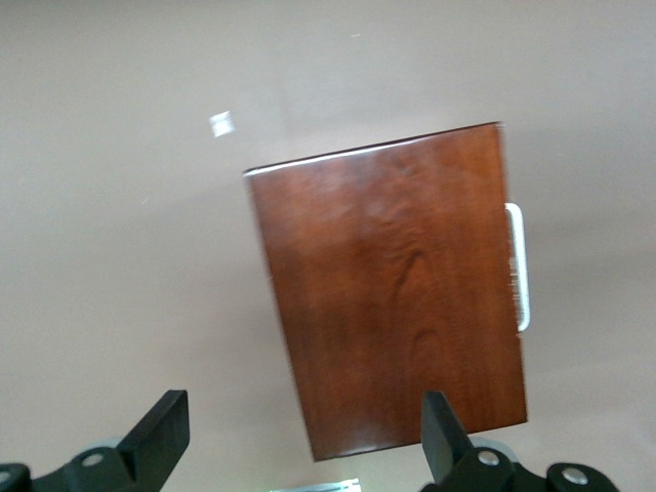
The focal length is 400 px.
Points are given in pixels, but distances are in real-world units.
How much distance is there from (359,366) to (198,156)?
382mm

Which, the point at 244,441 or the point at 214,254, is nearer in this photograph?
the point at 214,254

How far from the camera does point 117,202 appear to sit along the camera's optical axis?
59.9 cm

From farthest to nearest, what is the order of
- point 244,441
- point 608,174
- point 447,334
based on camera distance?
point 244,441
point 608,174
point 447,334

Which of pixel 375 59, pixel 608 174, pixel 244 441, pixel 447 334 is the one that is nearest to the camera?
pixel 447 334

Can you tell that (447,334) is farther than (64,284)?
No

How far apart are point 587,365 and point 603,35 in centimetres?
51.8

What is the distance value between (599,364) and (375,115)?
22.18 inches

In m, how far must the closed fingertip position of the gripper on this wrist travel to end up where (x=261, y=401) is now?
0.557

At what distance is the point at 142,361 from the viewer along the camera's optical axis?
0.654 m

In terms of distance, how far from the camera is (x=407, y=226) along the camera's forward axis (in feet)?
1.328

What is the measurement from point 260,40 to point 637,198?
0.617 metres

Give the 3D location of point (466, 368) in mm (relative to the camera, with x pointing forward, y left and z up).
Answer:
(440, -151, -131)

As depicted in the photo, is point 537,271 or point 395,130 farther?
point 537,271

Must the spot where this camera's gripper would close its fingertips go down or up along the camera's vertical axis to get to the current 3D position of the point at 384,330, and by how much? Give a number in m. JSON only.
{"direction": "down", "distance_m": 0.024}

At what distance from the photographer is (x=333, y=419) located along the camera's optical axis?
17.66 inches

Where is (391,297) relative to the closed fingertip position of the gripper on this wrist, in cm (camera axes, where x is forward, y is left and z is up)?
(25.6, -7.4, 1.2)

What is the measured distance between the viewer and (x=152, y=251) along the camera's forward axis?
24.25 inches

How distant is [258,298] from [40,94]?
0.431 metres

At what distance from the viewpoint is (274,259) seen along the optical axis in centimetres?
40.8

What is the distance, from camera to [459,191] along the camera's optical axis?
0.399 m

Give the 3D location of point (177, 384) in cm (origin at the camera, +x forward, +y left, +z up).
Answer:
(66.5, 25.8, -22.6)

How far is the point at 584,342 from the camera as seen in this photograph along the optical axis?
66.4 cm

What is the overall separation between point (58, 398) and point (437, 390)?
627mm

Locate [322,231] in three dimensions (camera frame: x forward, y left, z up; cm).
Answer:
(40.3, 0.9, 2.0)

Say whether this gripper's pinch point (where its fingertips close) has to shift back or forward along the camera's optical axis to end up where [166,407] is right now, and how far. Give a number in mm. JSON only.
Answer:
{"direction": "back", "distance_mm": 30}

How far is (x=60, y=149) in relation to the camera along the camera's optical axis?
0.580m
